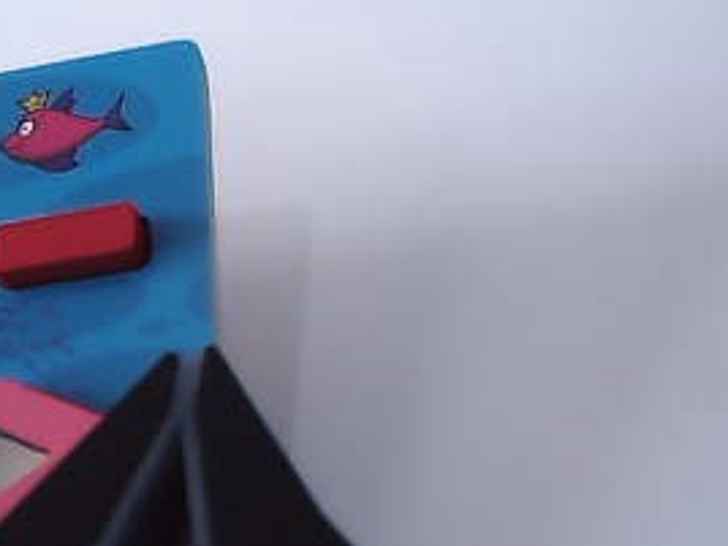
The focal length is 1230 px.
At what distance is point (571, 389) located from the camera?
0.982ft

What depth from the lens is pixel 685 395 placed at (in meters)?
0.293

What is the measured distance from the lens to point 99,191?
0.900ft

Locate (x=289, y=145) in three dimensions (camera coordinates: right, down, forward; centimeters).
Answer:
(-2.4, -4.0, 38.9)

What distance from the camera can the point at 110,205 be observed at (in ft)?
0.857

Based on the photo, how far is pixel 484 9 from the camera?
0.423m

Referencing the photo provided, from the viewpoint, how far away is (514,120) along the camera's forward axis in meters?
0.374

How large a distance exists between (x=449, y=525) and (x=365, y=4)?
227 mm

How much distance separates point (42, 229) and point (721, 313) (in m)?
0.162

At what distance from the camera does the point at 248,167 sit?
0.384m

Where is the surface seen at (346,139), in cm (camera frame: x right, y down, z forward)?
(-0.5, -4.2, 38.5)

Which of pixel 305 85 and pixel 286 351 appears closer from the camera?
pixel 286 351

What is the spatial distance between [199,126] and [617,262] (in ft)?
0.381

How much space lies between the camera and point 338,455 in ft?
0.972

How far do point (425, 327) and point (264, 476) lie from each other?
22.7 cm

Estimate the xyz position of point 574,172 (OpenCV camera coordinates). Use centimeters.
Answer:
(5.9, -2.9, 35.2)

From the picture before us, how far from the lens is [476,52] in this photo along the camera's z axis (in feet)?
1.330
